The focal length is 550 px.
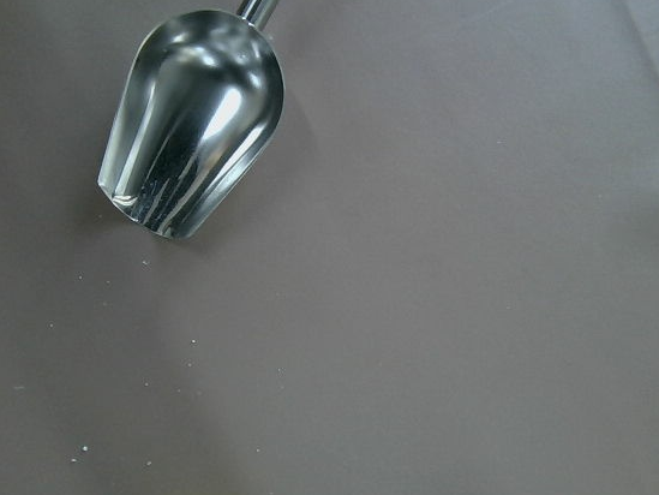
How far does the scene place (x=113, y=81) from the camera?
0.38m

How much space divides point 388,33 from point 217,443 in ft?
1.01

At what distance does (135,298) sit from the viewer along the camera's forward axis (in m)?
0.38

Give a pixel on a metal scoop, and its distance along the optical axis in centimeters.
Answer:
(193, 123), 35.1 centimeters

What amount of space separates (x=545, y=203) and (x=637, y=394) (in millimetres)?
151

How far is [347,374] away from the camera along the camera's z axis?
1.263ft

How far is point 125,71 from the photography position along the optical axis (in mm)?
375

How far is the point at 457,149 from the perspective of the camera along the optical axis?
0.39m

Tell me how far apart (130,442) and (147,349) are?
6.5 cm

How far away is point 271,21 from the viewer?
381 millimetres

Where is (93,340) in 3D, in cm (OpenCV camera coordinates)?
(-16.0, 6.3, 37.6)

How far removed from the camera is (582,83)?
39.1 cm

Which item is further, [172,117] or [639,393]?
[639,393]

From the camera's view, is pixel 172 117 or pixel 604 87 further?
pixel 604 87

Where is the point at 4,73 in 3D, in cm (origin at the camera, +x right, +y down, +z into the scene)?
(-22.0, -11.7, 37.1)

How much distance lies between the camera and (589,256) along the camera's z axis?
0.39 meters

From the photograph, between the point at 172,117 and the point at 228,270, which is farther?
the point at 228,270

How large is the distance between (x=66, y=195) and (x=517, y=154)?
1.023 feet
